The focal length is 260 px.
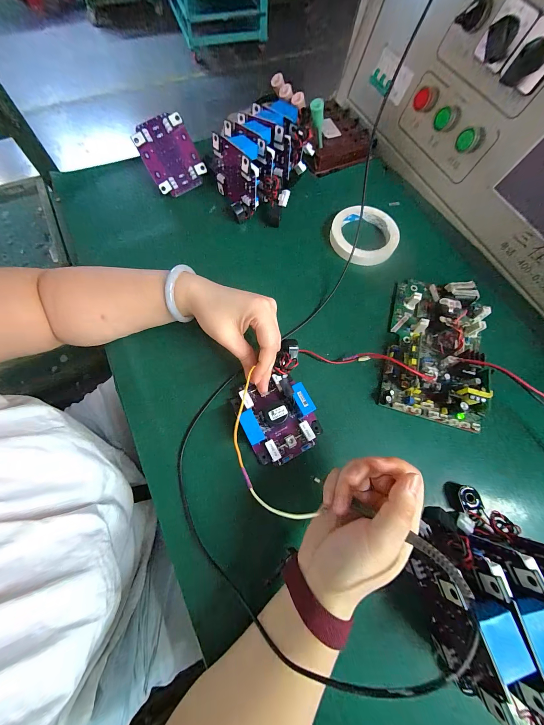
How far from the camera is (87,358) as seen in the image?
715mm

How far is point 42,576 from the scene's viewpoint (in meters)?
0.208

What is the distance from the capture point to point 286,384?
286 millimetres

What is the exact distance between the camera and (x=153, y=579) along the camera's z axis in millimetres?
393

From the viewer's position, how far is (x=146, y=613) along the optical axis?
0.371 metres

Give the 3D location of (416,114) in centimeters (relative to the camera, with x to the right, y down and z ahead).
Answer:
(22.5, -38.6, 40.8)

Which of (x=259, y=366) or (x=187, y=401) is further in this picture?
(x=187, y=401)

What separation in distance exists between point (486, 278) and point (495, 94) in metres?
0.222

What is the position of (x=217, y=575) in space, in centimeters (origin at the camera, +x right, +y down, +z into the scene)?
(-5.3, 20.8, 25.6)

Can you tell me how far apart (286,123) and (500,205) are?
327 millimetres

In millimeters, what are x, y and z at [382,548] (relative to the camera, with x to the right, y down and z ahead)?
(76, 128, 180)

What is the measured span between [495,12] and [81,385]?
39.46 inches

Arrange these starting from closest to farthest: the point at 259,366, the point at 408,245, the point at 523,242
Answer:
the point at 259,366, the point at 523,242, the point at 408,245

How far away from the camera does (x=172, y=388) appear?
32.3cm

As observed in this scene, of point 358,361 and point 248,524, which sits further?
point 358,361

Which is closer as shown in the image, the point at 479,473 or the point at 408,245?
the point at 479,473

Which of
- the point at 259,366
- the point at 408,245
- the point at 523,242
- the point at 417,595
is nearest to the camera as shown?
the point at 259,366

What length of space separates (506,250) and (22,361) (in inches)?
39.33

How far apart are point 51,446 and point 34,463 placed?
0.78 inches

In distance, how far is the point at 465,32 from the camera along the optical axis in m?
0.330

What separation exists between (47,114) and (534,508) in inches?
115.21

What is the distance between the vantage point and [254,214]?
418 mm

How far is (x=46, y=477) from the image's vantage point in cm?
24.2
